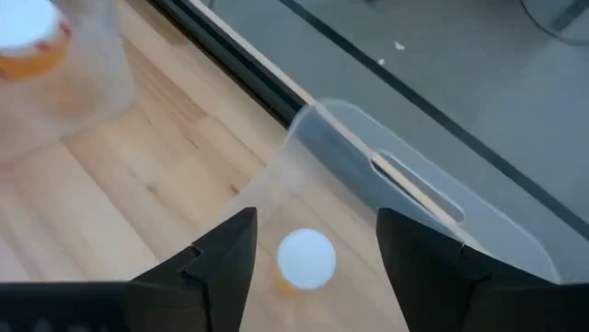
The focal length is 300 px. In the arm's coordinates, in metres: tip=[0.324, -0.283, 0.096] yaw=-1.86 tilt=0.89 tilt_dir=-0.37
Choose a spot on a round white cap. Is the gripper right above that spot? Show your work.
Round white cap: pixel (306, 256)
Going straight down, the gripper lands at: (312, 234)
Offset right in the picture ≈ -0.003 m
Offset up in the picture ≈ -0.009 m
Picture right, in the arm's axes = (cos(yaw), sin(yaw)) = (cos(-1.86), sin(-1.86)) = (-0.285, -0.958)
Picture up, in the arm's axes = (-sin(yaw), cos(yaw)) = (0.958, -0.285)
Move = offset right × picture right + offset up × picture up = -0.003 × (-0.285, -0.958) + (-0.009) × (0.958, -0.285) = (-0.008, 0.005) m
Goal = tip + move = (0.324, -0.283) + (-0.008, 0.005) = (0.316, -0.278) m
Distance to move = √((-0.008)² + 0.005²) = 0.009 m
Lined up (within 0.02 m)? 0.009 < 0.02, so yes
